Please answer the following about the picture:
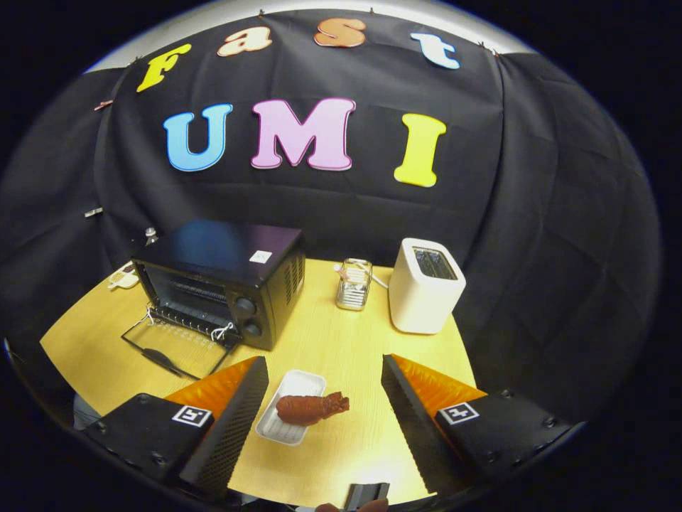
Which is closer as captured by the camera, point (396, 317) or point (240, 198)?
point (396, 317)

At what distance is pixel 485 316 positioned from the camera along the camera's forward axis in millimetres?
864

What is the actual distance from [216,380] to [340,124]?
80.5cm

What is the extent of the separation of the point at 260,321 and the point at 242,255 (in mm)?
135

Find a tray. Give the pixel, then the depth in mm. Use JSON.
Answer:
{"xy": [285, 432], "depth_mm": 236}

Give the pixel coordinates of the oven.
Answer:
(217, 284)

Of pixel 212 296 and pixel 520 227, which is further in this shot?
pixel 520 227

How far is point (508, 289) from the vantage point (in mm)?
761

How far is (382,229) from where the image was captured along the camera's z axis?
85.0 cm

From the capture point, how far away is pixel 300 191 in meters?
0.782

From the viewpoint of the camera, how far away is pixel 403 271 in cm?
50.1

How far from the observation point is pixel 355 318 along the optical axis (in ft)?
1.698

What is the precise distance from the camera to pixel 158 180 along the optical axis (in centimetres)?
71.9

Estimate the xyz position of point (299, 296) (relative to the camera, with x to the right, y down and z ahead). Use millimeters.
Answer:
(-100, 113, 547)

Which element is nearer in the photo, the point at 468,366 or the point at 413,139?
the point at 468,366

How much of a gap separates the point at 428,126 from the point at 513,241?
575 millimetres

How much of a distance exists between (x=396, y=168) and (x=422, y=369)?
2.513ft

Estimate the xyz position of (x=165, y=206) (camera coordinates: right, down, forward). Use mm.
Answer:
(-760, -261, 784)

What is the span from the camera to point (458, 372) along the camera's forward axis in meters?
0.369
